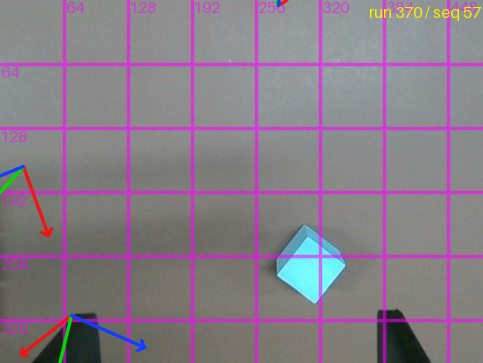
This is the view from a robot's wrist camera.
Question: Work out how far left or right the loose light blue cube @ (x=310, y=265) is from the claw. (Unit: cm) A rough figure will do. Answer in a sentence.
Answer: The left/right displacement of the loose light blue cube @ (x=310, y=265) relative to the tool tip is 6 cm right.

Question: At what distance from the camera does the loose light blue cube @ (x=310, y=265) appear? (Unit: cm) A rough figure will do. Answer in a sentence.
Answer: The estimated depth of the loose light blue cube @ (x=310, y=265) from the camera is 56 cm.

